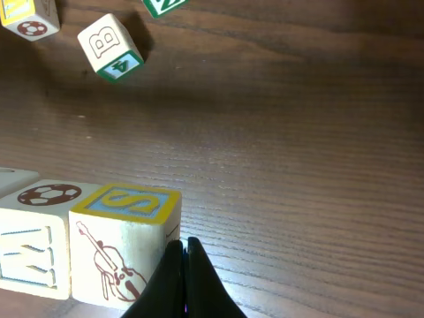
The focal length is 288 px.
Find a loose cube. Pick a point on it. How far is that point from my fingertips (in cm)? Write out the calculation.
Where the fingertips would meet: pixel (175, 263), depth ≈ 9.5 cm
Loose cube: pixel (111, 46), depth ≈ 18.7 cm
Ahead = object depth − fingertip depth = 18.7 − 9.5 = 9.2 cm
Right of the fingertips ≈ -4.2 cm
Down from the fingertips ≈ -10.8 cm
Distance = √(ahead² + right² + down²) = √(9.2² + (-4.2)² + (-10.8)²) = 14.8 cm
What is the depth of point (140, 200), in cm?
9.5
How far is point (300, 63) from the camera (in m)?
0.19
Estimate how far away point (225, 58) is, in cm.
20.2
